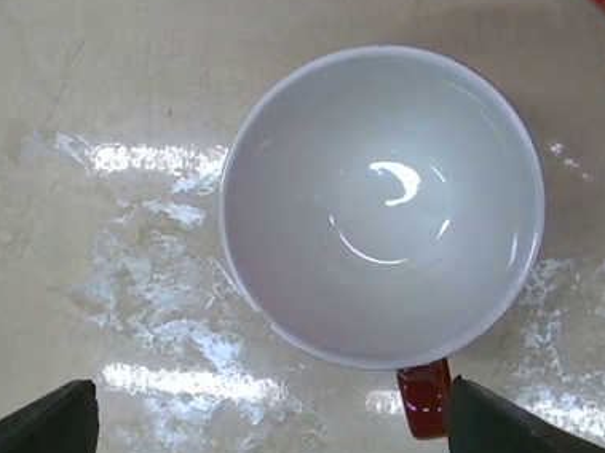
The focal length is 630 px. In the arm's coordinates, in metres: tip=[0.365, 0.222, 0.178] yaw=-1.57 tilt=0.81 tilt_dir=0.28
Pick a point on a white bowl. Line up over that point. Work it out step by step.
White bowl: at (382, 185)
Where the gripper would land: (335, 344)
Offset right in the image ~ 0.007 m
Offset up in the image ~ 0.064 m
Image right, in the arm's axes = (cos(yaw), sin(yaw)) = (cos(-1.57), sin(-1.57)) = (0.001, -1.000)
Image up, in the arm's axes = (-sin(yaw), cos(yaw)) = (1.000, 0.001)
Move = offset right * image right + offset up * image up = 0.007 * (0.001, -1.000) + 0.064 * (1.000, 0.001) = (0.064, -0.007) m
Goal = tip + move = (0.365, 0.222) + (0.064, -0.007) = (0.429, 0.215) m
Length of the move = sqrt(0.064**2 + (-0.007)**2) = 0.064 m
Already lined up (within 0.02 m)? 0.064 >= 0.02, so no
